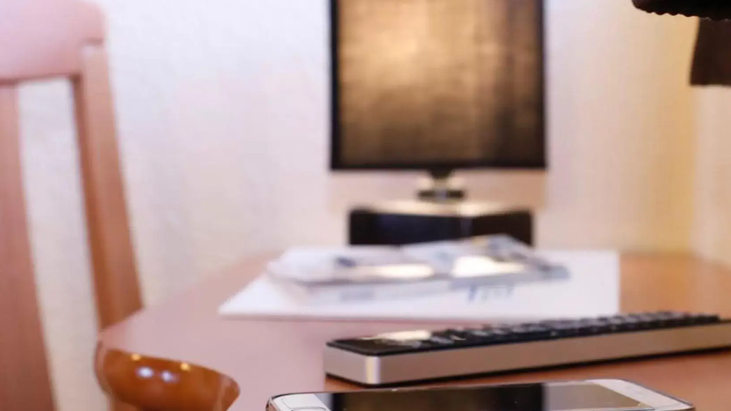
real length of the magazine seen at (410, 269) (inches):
7
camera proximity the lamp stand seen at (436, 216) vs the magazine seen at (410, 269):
magazine
